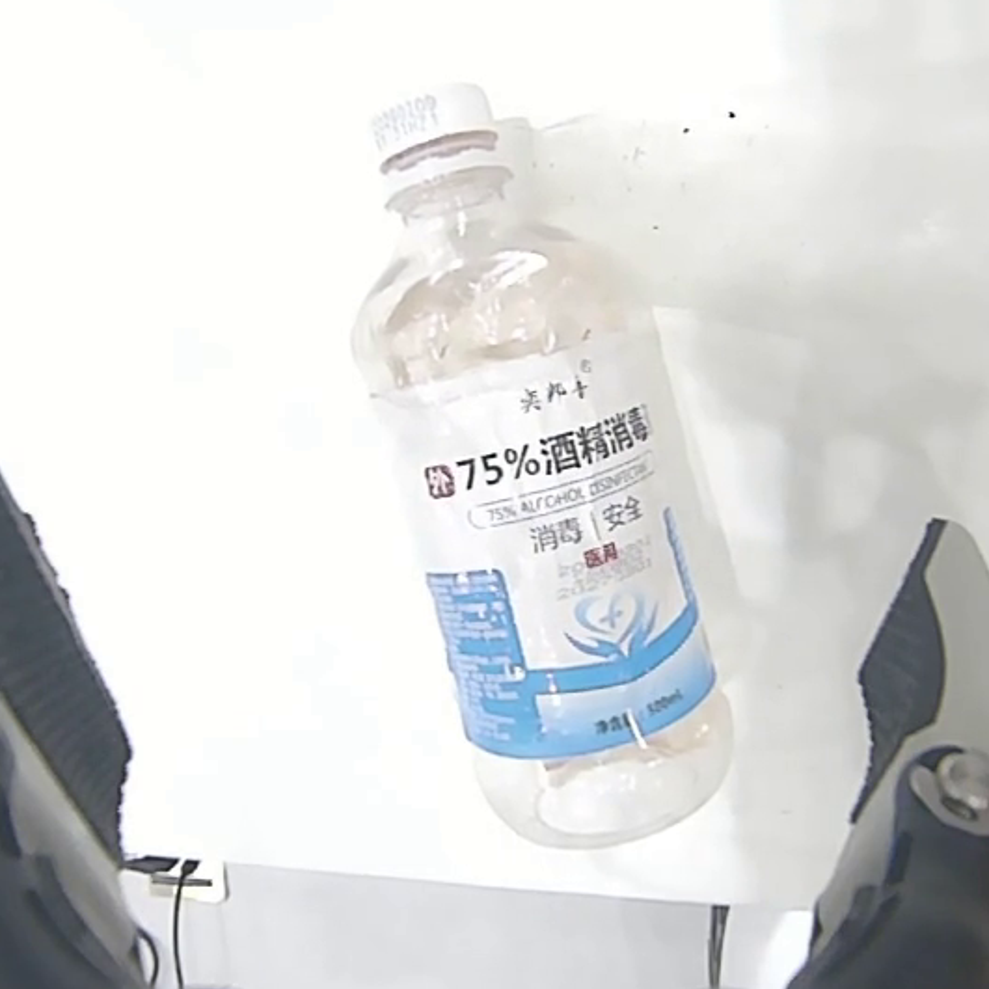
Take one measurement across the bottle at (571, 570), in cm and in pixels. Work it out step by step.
True span ~ 17.7 cm
Opposite edges: (432, 89), (647, 832)
Apparent span = sqrt((647 - 432)**2 + (832 - 89)**2) = 773 px
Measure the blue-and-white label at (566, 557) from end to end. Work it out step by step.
True span ~ 8.9 cm
Opposite edges: (517, 363), (614, 746)
Apparent span = sqrt((614 - 517)**2 + (746 - 363)**2) = 395 px
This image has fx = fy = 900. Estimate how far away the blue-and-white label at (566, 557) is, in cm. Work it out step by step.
Distance from the camera = focal length * true span / apparent span = 900 * 8.9 / 395 = 20.3 cm
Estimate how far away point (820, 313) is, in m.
0.23
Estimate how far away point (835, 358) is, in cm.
23.3
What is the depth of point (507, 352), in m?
0.19
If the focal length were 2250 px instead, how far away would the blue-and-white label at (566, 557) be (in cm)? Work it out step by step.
Distance from the camera = focal length * true span / apparent span = 2250 * 8.9 / 395 = 50.7 cm
